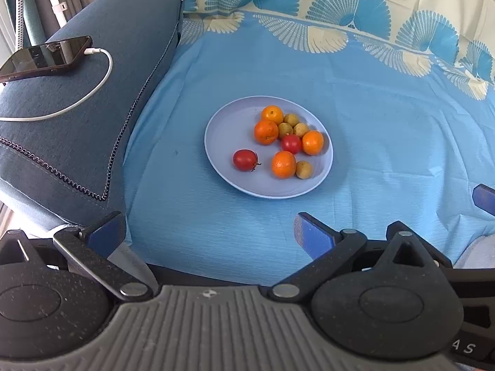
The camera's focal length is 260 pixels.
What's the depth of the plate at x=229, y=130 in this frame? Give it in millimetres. approx. 407 millimetres
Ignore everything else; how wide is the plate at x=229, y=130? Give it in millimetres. approx. 197 millimetres
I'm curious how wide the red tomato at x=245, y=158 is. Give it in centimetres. approx. 3.5 centimetres
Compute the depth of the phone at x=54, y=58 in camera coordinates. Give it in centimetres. approx. 28.6 centimetres
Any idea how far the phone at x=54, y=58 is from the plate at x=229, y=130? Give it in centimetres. approx. 28.5 centimetres
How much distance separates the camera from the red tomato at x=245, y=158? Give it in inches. approx. 14.0 inches
